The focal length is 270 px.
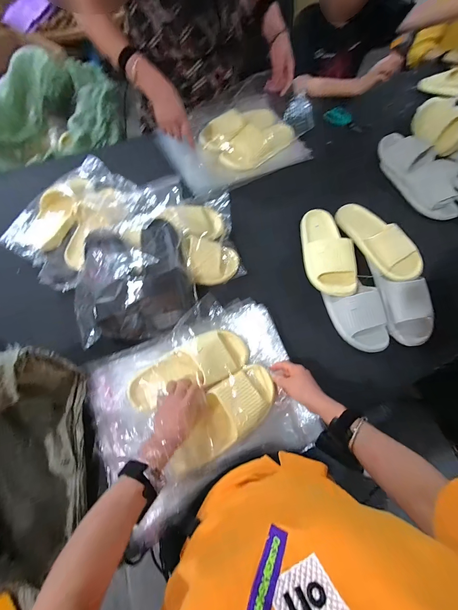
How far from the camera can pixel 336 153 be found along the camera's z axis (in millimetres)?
948

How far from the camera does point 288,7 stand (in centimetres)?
141.0

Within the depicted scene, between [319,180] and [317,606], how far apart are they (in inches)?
43.56

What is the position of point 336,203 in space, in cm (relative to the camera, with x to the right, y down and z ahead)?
(39.7, -37.5, 99.0)

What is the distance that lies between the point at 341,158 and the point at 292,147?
0.23 meters

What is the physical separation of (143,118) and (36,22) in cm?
164.6

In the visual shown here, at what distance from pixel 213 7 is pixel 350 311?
819 mm

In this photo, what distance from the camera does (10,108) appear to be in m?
0.98

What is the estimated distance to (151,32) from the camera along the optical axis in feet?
2.30

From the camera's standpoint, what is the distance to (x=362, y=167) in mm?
904

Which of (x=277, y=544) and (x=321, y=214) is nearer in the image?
(x=277, y=544)

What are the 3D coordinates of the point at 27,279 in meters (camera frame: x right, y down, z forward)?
(-0.535, -0.069, 0.711)

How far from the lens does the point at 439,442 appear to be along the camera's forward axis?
83.5 cm

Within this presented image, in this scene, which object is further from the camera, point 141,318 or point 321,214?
point 321,214

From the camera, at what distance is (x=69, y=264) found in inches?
25.47

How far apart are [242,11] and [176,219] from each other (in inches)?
28.19

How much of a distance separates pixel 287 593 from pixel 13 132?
146.6cm

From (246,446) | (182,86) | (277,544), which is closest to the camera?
(277,544)

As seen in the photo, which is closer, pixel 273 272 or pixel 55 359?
pixel 55 359

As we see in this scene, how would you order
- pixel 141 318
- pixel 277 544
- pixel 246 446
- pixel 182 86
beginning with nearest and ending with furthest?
pixel 277 544 < pixel 246 446 < pixel 141 318 < pixel 182 86

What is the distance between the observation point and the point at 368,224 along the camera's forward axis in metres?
0.69

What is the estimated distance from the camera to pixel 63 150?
934 mm

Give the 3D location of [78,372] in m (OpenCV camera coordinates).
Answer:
(-0.286, 0.129, 0.508)
